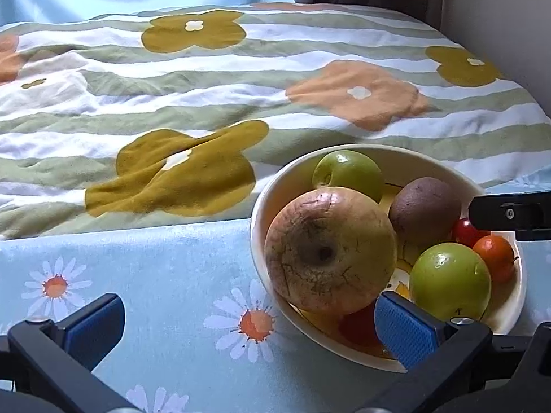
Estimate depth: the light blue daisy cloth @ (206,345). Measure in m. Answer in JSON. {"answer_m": 0.250}
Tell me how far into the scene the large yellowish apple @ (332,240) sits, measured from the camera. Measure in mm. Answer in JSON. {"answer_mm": 210}
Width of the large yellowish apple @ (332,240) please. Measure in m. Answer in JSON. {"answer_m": 0.070}
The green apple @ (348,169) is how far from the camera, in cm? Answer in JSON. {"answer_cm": 29.2}
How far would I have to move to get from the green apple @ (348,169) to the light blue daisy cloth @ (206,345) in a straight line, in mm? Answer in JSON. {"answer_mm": 153}
